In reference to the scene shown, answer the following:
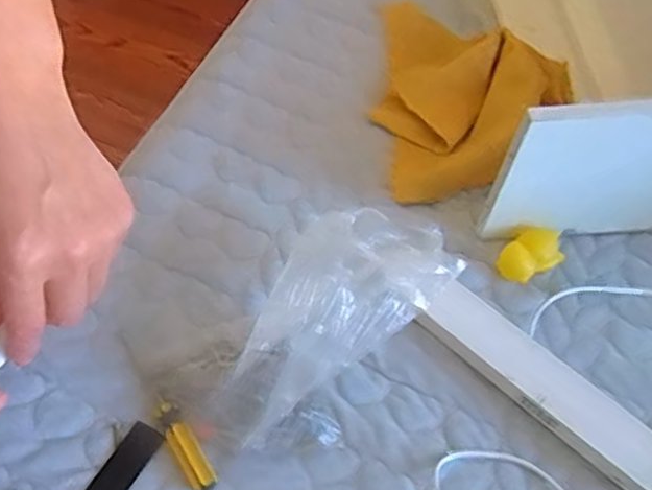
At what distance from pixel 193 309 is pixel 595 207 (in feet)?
1.099

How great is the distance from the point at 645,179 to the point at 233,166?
33.5 cm

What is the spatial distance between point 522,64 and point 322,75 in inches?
7.12

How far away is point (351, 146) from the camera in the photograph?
24.94 inches

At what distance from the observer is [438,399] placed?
1.675 ft

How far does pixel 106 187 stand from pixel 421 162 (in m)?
0.359

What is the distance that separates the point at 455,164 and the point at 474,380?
196 millimetres

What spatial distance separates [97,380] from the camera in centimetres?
48.4

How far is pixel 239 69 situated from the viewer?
669 millimetres

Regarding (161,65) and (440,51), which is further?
(161,65)

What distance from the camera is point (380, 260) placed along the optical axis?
0.451 m

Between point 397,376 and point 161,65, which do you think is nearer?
point 397,376

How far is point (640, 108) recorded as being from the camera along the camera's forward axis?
48.1 centimetres

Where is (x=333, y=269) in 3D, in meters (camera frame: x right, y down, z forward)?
(0.004, 0.016, 0.450)

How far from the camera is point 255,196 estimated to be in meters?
0.595

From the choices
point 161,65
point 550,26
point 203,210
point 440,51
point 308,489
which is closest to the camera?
point 308,489

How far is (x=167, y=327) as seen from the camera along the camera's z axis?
51.4 cm

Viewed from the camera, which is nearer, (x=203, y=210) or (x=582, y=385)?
(x=582, y=385)

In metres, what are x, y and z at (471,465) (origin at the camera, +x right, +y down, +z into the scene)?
(0.103, 0.158, 0.487)

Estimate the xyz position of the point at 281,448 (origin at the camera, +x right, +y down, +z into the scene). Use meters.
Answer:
(-0.032, 0.143, 0.472)

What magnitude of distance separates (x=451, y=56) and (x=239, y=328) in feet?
1.089

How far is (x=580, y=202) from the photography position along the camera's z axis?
0.568 m

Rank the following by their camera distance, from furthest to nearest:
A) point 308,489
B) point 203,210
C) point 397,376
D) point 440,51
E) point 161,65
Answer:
point 161,65 > point 440,51 > point 203,210 > point 397,376 > point 308,489
